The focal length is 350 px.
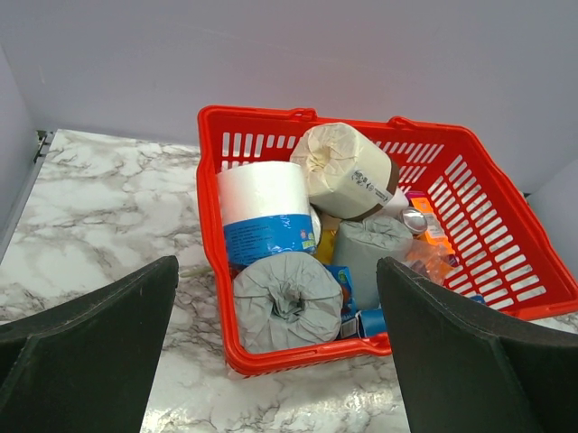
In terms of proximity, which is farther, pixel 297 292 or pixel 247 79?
pixel 247 79

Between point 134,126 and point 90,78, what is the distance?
0.370 ft

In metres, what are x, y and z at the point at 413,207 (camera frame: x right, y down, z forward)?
(0.218, -0.025, 0.633)

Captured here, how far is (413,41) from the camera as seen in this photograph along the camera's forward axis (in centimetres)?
58.3

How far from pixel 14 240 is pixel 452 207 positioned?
704mm

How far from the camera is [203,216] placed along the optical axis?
35.0 cm

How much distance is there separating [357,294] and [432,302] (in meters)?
0.40

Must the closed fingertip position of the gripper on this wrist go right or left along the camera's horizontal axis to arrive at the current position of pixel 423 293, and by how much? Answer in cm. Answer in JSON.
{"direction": "right", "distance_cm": 4.4}

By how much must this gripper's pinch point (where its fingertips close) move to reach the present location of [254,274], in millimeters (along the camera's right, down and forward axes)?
(-30, 33, 194)

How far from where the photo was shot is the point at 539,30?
58.4 cm

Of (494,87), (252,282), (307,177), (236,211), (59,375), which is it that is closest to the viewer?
(59,375)

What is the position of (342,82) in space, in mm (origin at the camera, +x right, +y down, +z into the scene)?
(93, -250, 638)

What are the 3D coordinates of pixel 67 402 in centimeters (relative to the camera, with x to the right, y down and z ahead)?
(-5.0, 4.1, 7.8)

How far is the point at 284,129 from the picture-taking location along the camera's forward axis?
48.7 centimetres

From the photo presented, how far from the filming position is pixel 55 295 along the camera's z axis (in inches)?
19.35

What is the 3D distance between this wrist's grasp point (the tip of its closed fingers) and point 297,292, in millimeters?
200

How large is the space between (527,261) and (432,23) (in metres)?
0.39

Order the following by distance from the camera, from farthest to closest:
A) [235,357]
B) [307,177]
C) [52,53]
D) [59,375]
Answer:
[52,53] > [307,177] > [235,357] > [59,375]

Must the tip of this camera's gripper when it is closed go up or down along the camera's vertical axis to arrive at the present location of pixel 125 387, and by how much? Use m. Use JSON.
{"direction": "down", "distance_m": 0.031}

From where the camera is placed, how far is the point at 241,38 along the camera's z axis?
55.7 centimetres

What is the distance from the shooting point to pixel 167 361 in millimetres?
484

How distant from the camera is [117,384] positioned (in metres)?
0.10

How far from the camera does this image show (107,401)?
9.5 centimetres

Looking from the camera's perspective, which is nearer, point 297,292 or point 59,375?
point 59,375

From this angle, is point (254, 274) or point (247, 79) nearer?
point (254, 274)

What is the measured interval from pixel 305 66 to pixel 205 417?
1.840 ft

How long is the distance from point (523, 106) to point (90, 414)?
0.87m
